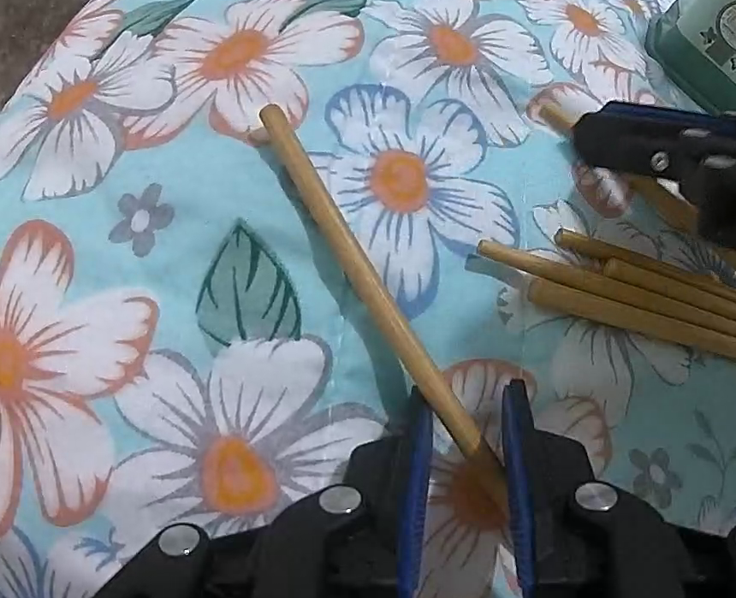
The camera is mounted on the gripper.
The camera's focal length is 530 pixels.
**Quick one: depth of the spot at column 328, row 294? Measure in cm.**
About 12.4 cm.

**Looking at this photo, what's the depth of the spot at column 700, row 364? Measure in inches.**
About 5.5 in.

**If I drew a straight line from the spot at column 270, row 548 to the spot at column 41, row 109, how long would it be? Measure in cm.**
About 14.7 cm.

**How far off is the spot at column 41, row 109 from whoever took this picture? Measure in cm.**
About 13.7 cm.

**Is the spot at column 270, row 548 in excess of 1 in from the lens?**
Yes.

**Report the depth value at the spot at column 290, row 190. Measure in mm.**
About 131 mm.

